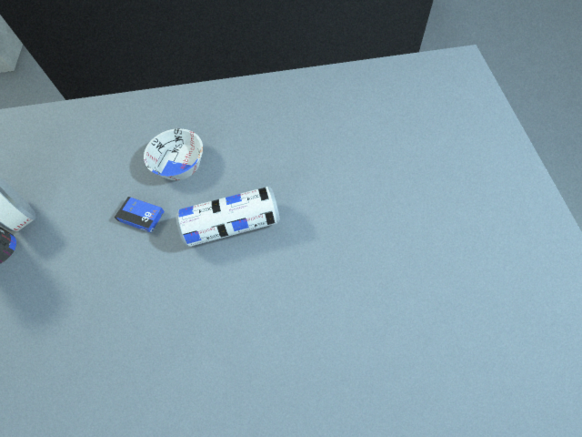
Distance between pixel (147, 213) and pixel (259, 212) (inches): 6.8
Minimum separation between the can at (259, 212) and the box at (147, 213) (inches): 1.6
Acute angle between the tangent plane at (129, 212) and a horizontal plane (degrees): 0
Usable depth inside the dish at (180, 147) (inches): 0.9
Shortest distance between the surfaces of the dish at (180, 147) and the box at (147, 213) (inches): 1.8
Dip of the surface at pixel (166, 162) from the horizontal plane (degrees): 0
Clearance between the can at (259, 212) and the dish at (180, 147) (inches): 2.5
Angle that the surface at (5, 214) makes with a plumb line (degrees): 21
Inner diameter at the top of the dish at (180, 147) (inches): 3.3
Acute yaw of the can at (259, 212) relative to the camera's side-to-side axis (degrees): 15
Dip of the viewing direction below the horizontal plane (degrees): 61
